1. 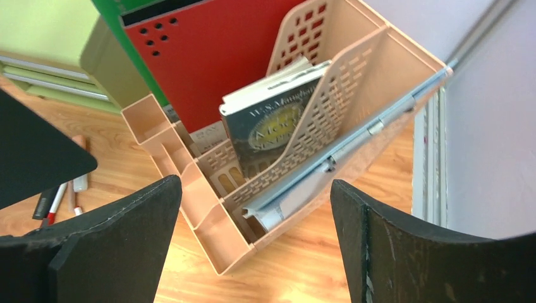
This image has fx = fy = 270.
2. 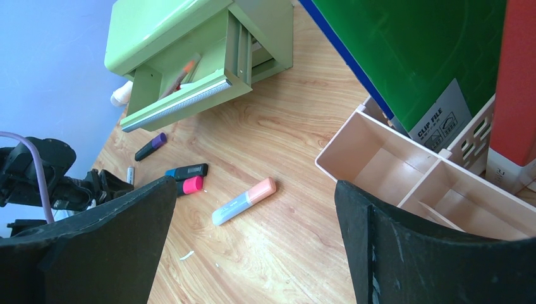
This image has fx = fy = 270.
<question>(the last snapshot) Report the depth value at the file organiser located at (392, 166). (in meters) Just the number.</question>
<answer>0.297</answer>
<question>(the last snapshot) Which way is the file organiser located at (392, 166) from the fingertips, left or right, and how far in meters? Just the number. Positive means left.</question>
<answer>-0.145</answer>
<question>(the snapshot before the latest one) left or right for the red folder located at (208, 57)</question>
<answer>left</answer>
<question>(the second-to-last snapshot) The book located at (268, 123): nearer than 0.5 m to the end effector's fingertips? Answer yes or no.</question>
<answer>yes</answer>
